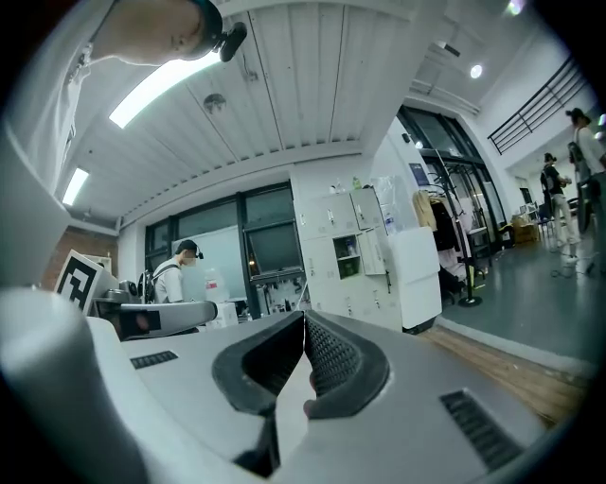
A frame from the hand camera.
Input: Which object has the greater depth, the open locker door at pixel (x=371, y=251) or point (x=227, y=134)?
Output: Point (x=227, y=134)
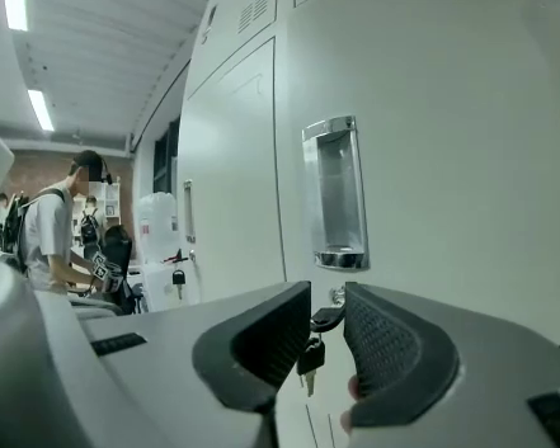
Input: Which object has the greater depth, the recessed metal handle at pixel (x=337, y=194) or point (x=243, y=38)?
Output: Point (x=243, y=38)
